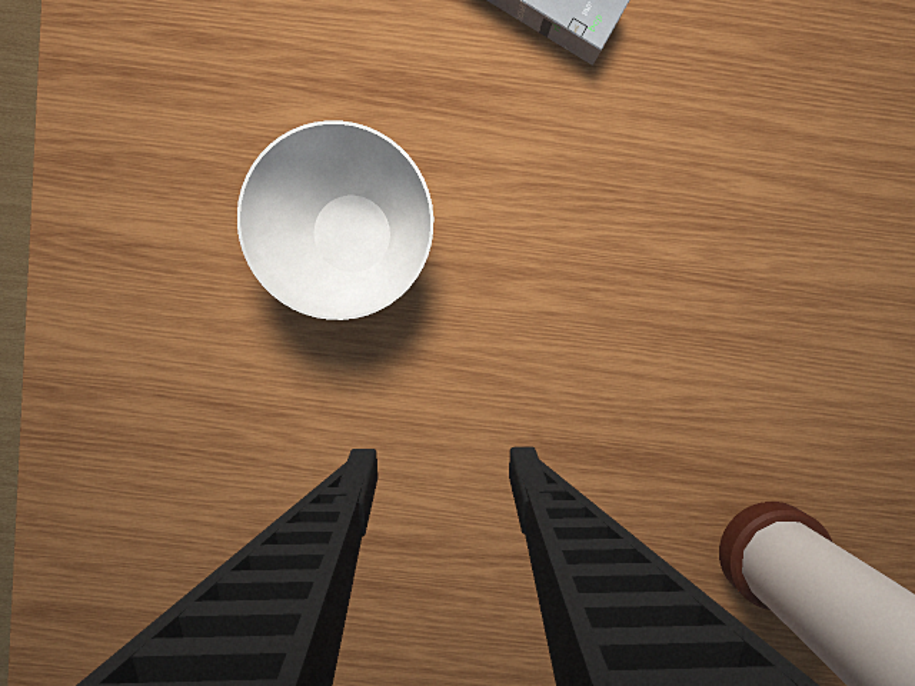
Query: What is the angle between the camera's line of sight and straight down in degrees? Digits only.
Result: 4
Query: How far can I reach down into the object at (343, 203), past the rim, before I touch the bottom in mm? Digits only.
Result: 55
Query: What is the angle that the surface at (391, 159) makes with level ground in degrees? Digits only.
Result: 62
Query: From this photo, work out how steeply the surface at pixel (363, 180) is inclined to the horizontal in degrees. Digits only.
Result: 51
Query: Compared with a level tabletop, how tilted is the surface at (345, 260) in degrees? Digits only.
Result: 0
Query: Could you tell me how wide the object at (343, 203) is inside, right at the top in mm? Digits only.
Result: 134
